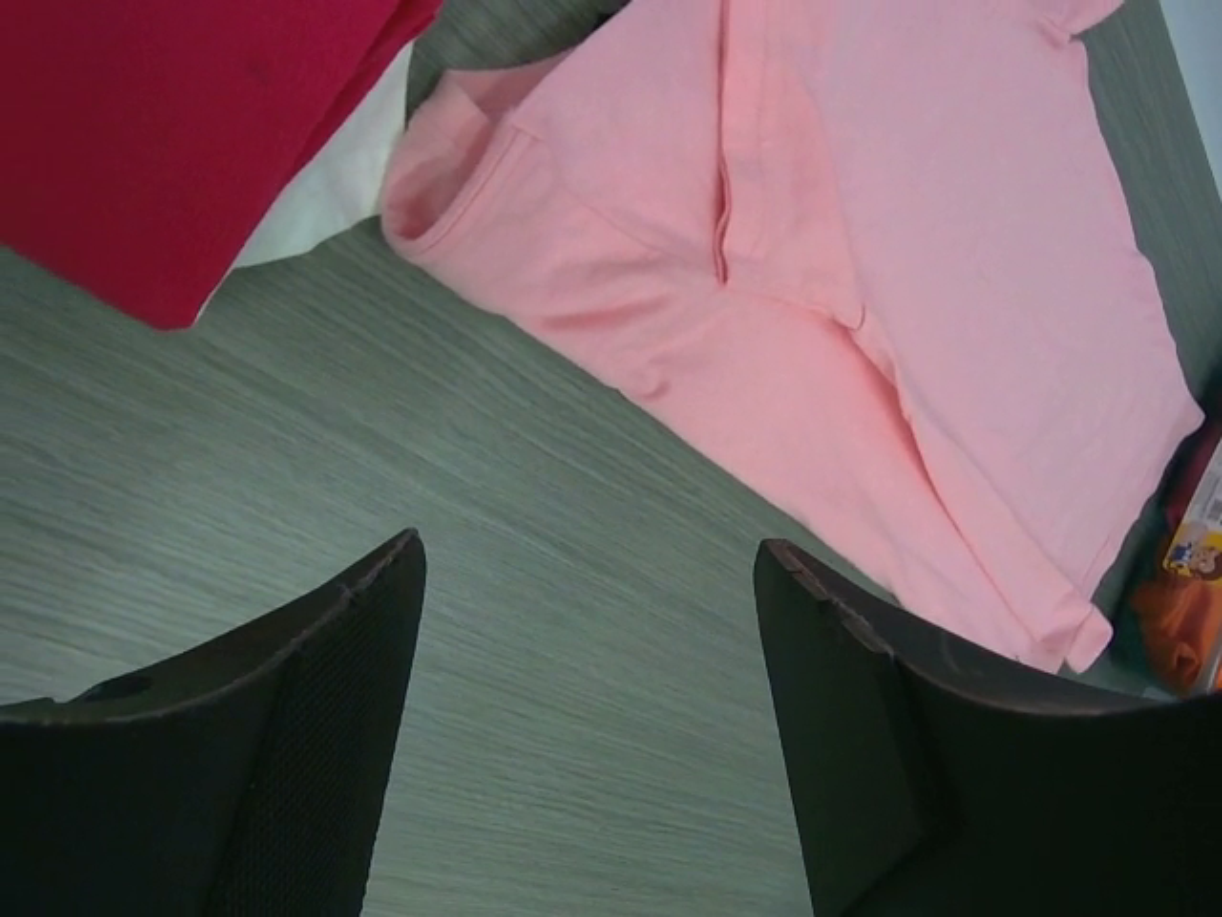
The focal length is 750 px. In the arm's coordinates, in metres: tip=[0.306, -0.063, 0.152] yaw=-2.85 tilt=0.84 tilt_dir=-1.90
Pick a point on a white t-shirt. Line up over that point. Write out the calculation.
White t-shirt: pixel (327, 209)
Spot straight below the gripper: (380, 439)
Offset right in the image ≈ -0.019 m
Offset up in the image ≈ 0.075 m
Image right, in the arm's axes = (cos(yaw), sin(yaw)) = (cos(-2.85), sin(-2.85)) = (-0.958, -0.287)
Image up, in the arm's axes = (-sin(yaw), cos(yaw)) = (0.287, -0.958)
Move = offset right · image right + offset up · image up = -0.019 · (-0.958, -0.287) + 0.075 · (0.287, -0.958) = (0.040, -0.066) m
Target = tip + move = (0.306, -0.063) + (0.040, -0.066) = (0.346, -0.129) m
Length of the move = √(0.040² + (-0.066)²) = 0.077 m
Lined up before moving (within 0.02 m)? 0.077 ≥ 0.02, so no
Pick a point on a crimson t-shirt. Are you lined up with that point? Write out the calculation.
Crimson t-shirt: pixel (163, 115)
Spot straight below the gripper: (380, 439)
Offset right in the image ≈ -0.062 m
Offset up in the image ≈ 0.085 m
Image right, in the arm's axes = (cos(yaw), sin(yaw)) = (cos(-2.85), sin(-2.85)) = (-0.958, -0.287)
Image up, in the arm's axes = (-sin(yaw), cos(yaw)) = (0.287, -0.958)
Move = offset right · image right + offset up · image up = -0.062 · (-0.958, -0.287) + 0.085 · (0.287, -0.958) = (0.084, -0.064) m
Target = tip + move = (0.306, -0.063) + (0.084, -0.064) = (0.390, -0.127) m
Length of the move = √(0.084² + (-0.064)²) = 0.106 m
Lined up (within 0.02 m)? 0.106 ≥ 0.02, so no
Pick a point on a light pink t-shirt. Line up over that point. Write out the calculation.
Light pink t-shirt: pixel (917, 287)
Spot straight below the gripper: (380, 439)
Offset right in the image ≈ 0.284 m
Offset up in the image ≈ 0.054 m
Image right, in the arm's axes = (cos(yaw), sin(yaw)) = (cos(-2.85), sin(-2.85)) = (-0.958, -0.287)
Image up, in the arm's axes = (-sin(yaw), cos(yaw)) = (0.287, -0.958)
Move = offset right · image right + offset up · image up = 0.284 · (-0.958, -0.287) + 0.054 · (0.287, -0.958) = (-0.257, -0.133) m
Target = tip + move = (0.306, -0.063) + (-0.257, -0.133) = (0.049, -0.196) m
Length of the move = √((-0.257)² + (-0.133)²) = 0.289 m
Lined up before moving (within 0.02 m)? 0.289 ≥ 0.02, so no
